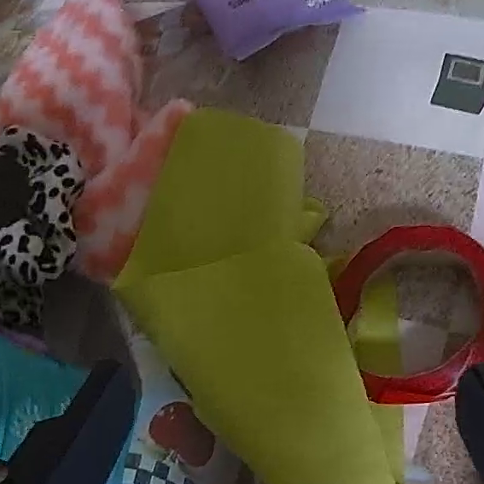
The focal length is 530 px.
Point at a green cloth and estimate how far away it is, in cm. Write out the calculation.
Pixel: (221, 281)
Endpoints: (158, 350), (331, 292)
Size in pixels = √((331 - 158)² + (350 - 292)²) = 182 px
Physical size ≈ 5.4 cm
Depth = focal length × physical size / size in pixels = 530 × 5.4 / 182 = 15.7 cm
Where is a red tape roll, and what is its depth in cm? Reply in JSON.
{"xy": [430, 385], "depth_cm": 14.0}
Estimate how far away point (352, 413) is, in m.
0.14
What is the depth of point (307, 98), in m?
0.20
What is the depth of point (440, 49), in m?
0.19
